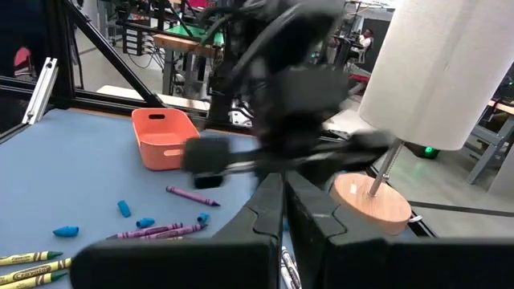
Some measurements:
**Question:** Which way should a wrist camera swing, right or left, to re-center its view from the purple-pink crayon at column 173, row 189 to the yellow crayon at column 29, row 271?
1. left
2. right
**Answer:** 1. left

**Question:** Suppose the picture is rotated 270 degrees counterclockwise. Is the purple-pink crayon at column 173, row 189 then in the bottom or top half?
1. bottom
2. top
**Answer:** 2. top

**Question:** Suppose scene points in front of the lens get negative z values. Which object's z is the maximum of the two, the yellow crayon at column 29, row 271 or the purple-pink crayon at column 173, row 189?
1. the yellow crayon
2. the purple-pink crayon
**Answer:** 1. the yellow crayon

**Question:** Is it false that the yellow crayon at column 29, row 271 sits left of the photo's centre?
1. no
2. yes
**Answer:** 1. no

